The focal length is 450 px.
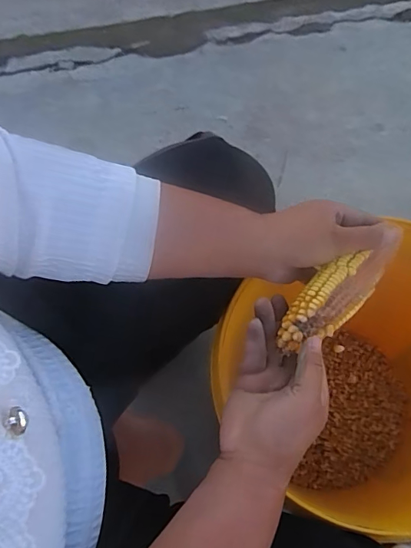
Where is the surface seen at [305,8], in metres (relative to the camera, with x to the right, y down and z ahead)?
(0.219, -0.560, 1.009)

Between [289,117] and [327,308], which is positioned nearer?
[327,308]

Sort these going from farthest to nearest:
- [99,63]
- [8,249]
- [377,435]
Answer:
1. [99,63]
2. [377,435]
3. [8,249]

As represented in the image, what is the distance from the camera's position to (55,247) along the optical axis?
33.4cm

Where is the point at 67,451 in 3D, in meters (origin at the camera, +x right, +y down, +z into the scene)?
(-0.099, 0.131, 0.321)

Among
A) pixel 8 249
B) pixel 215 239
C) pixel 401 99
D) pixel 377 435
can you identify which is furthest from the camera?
pixel 401 99

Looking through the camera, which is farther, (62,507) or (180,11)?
(180,11)

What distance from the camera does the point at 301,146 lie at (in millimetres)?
890

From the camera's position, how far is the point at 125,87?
3.202ft

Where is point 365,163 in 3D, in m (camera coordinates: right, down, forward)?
(0.309, -0.208, 0.862)

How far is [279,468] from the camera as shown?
29.1cm

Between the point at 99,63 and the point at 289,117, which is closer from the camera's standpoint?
the point at 289,117

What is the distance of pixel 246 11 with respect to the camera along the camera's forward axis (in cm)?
103.0

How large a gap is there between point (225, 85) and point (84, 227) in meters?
0.73

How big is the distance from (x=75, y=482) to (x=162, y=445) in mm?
313

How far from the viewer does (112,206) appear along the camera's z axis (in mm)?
334

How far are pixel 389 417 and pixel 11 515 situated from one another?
599 mm

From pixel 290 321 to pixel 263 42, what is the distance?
829 millimetres

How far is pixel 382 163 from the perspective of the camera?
2.816 ft

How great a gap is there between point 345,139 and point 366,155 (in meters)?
0.05

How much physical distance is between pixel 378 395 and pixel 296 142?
20.01 inches

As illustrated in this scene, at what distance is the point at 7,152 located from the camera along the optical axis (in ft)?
1.04

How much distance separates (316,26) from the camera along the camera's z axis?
99.5 centimetres
